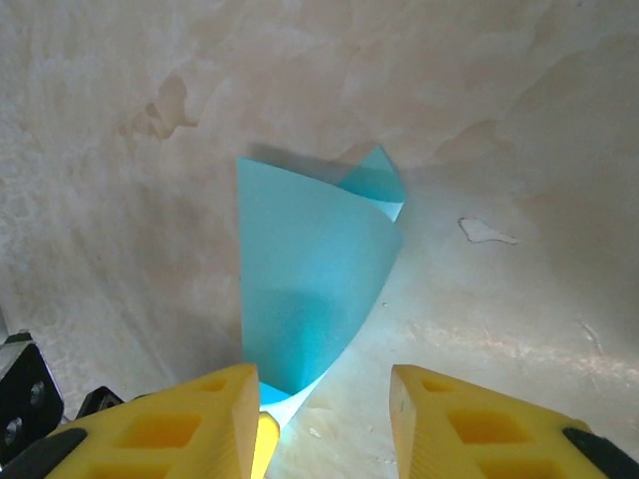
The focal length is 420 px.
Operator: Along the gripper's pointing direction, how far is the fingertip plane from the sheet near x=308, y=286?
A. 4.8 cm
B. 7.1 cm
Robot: B
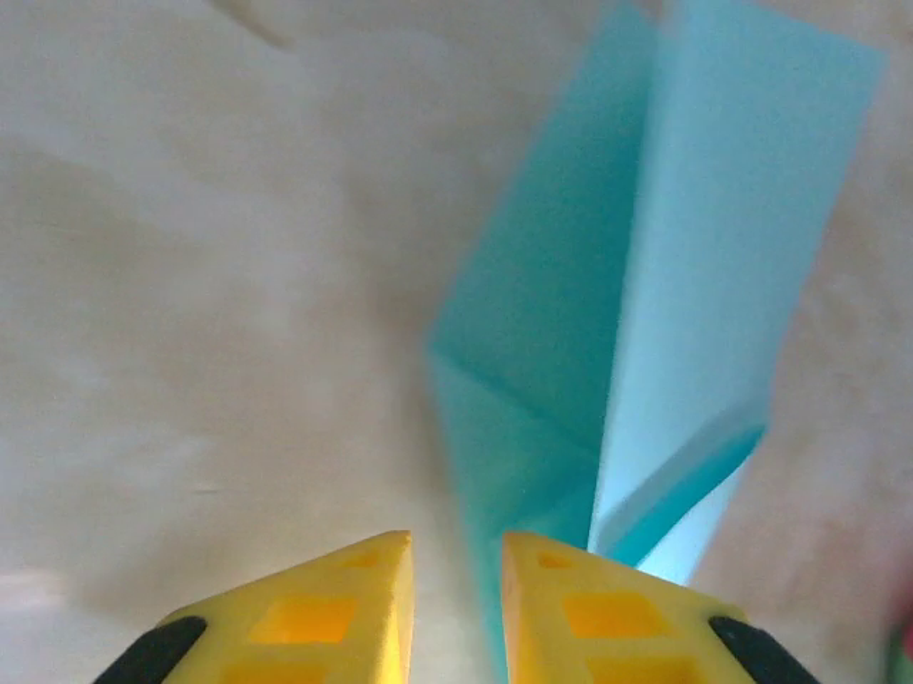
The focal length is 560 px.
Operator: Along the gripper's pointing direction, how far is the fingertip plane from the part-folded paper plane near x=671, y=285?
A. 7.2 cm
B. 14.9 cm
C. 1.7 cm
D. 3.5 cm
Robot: A
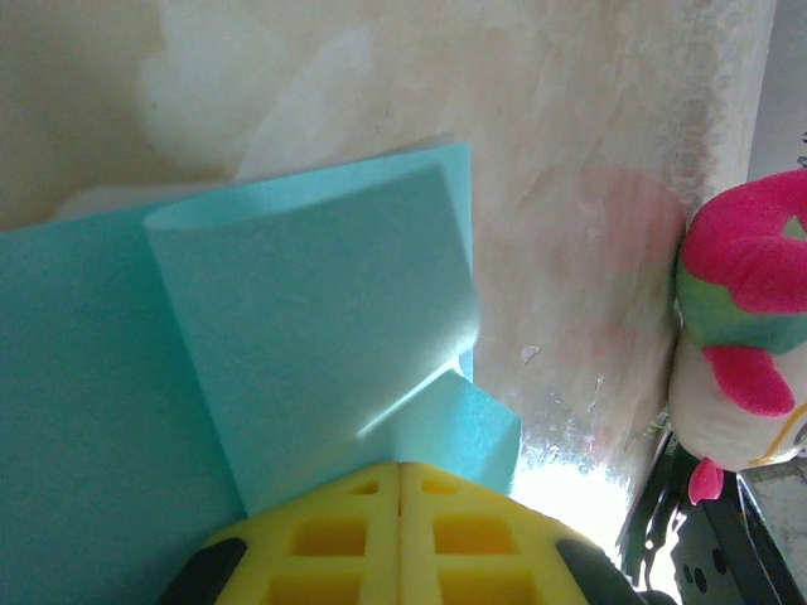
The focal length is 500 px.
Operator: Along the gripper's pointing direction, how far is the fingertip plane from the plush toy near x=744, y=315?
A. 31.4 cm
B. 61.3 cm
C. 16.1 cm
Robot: C
